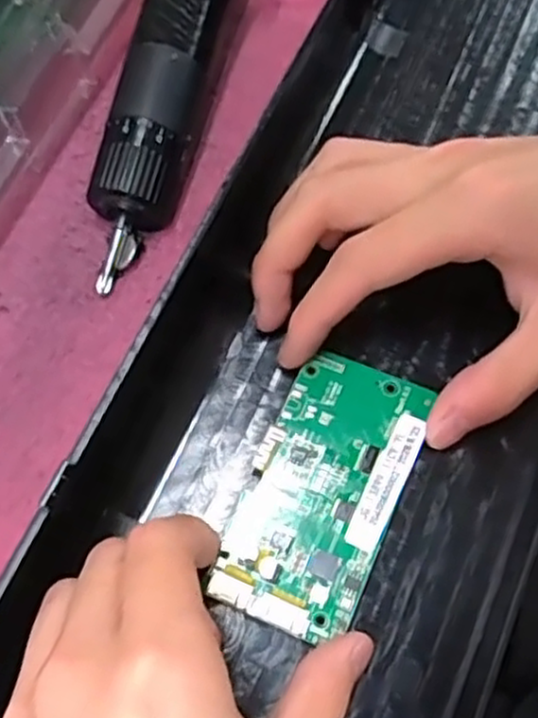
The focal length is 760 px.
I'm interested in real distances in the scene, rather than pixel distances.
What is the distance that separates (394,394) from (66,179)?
0.540 ft

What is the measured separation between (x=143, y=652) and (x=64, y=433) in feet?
0.398

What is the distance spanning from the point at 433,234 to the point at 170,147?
0.114 meters

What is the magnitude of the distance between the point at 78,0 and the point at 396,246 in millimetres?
219

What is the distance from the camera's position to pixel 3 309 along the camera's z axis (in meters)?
0.291

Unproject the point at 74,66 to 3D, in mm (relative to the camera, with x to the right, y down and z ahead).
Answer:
(-85, -126, 338)

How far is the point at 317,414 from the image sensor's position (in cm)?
26.3

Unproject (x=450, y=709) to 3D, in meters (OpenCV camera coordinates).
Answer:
(0.057, 0.110, 0.232)

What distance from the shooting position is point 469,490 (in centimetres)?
25.9

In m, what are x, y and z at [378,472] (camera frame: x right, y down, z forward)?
(0.036, 0.039, 0.253)

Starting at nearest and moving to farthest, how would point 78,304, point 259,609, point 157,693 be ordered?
point 157,693 → point 259,609 → point 78,304

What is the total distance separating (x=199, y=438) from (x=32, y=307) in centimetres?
8.7

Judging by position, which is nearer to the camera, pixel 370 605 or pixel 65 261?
pixel 370 605

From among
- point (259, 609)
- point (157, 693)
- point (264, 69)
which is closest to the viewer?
point (157, 693)

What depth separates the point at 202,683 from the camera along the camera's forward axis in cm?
16.6

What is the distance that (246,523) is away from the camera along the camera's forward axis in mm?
247

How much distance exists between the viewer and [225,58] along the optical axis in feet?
1.121

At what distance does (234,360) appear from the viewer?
0.911 ft

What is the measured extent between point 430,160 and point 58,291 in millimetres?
145

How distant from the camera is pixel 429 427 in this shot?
258 millimetres

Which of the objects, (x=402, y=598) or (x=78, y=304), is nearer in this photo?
(x=402, y=598)

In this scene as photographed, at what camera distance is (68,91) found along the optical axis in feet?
1.112

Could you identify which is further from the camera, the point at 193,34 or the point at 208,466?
the point at 193,34
